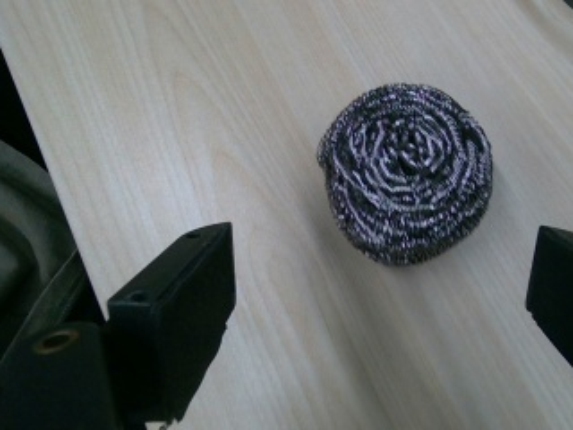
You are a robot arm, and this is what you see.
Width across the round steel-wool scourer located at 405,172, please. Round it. approx. 0.06 metres
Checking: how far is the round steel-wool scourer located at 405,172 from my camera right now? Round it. approx. 0.12 metres
